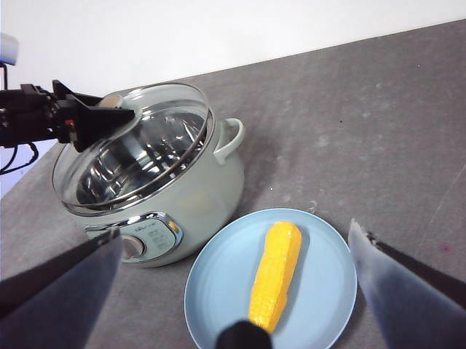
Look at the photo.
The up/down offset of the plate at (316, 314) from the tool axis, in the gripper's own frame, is 19 cm down.
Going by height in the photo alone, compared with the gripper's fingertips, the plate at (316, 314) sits lower.
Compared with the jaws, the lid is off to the left.
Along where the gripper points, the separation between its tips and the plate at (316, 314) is 15 cm.
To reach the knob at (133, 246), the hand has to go left.
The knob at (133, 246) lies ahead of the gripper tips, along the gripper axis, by 22 cm.
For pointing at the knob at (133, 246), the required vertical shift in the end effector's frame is down.
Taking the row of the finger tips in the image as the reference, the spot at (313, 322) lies below it.
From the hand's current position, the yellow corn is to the right.
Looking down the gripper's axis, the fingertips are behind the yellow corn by 18 cm.
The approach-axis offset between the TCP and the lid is 39 cm.
